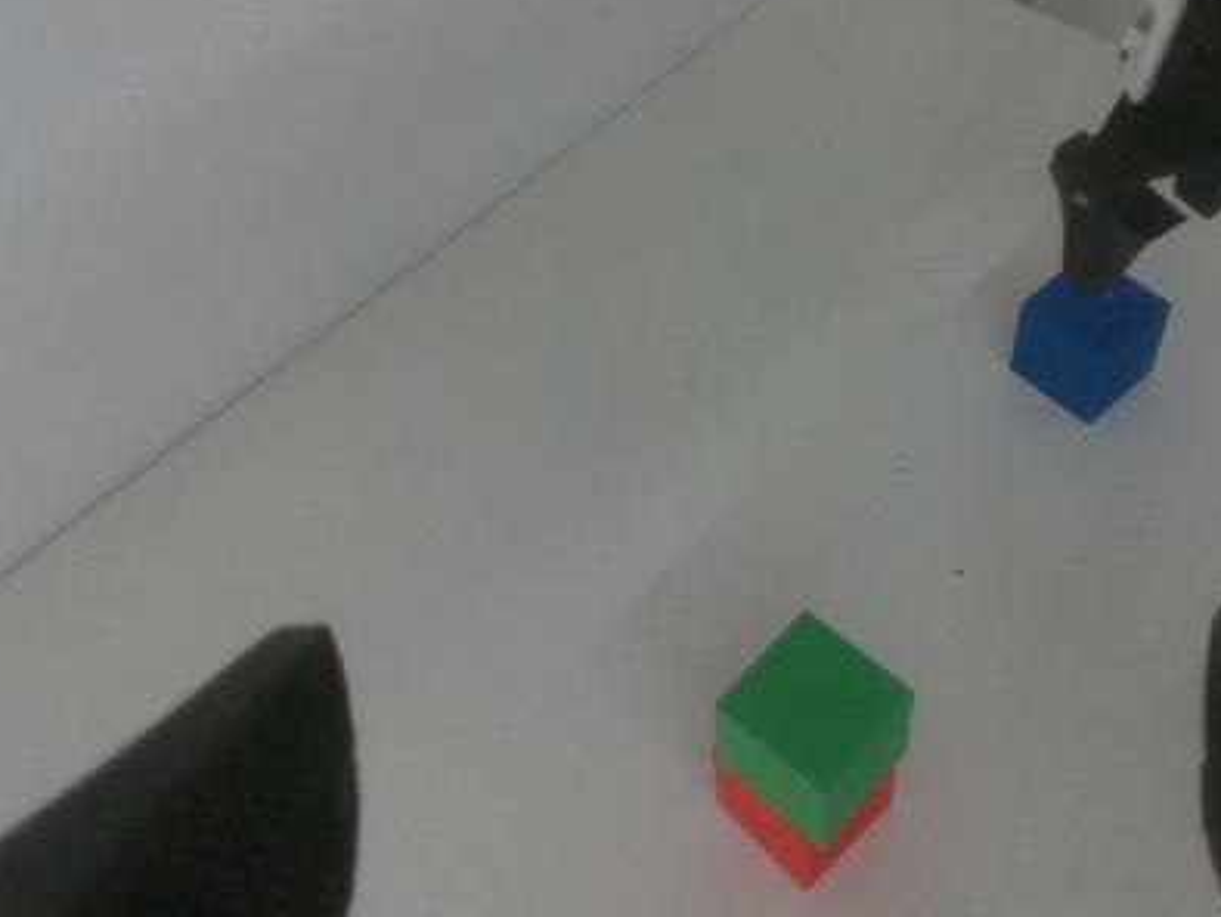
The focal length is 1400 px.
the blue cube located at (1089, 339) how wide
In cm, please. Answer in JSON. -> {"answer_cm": 6.6}
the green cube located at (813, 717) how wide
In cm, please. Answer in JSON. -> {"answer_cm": 6.1}
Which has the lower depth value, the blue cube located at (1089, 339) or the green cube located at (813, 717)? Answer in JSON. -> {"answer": "green cube"}
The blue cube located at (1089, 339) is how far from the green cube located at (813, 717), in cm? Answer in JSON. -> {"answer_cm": 26.4}
